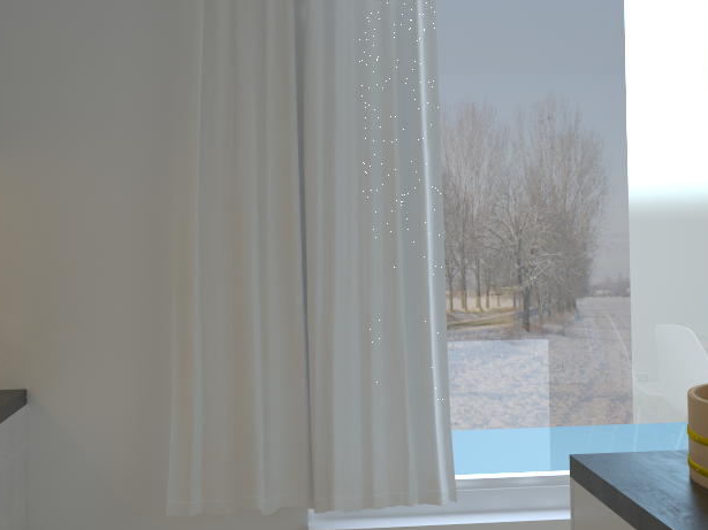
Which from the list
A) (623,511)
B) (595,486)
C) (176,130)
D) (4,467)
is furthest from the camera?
(176,130)

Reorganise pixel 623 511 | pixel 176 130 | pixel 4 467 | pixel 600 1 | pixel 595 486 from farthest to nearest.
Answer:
pixel 600 1 > pixel 176 130 > pixel 4 467 > pixel 595 486 > pixel 623 511

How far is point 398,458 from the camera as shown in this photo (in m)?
2.79

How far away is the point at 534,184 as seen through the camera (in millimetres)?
3015

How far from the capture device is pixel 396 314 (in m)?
2.79

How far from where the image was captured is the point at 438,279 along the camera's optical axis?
2881 millimetres

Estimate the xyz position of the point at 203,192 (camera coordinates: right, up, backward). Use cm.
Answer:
(-41, 20, -278)

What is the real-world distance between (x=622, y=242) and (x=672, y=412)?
53 centimetres

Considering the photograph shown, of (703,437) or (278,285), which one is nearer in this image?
(703,437)

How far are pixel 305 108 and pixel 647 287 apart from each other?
1166 mm

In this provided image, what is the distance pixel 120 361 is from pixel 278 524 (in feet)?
2.07

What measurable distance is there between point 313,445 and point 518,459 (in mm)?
659

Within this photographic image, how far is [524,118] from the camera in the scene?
301 centimetres

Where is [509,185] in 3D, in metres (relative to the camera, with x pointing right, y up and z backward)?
(0.46, 0.24, -3.01)

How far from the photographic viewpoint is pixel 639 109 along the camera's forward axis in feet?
9.96

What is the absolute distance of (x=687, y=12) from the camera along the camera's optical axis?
9.98 feet

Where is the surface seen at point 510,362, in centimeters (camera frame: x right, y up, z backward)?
(46, -29, -303)

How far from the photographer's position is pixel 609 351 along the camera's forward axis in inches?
120

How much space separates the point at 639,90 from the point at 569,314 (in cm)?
71

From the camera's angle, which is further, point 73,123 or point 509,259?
point 509,259

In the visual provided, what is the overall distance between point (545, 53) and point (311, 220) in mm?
890

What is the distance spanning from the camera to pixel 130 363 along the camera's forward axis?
2836mm
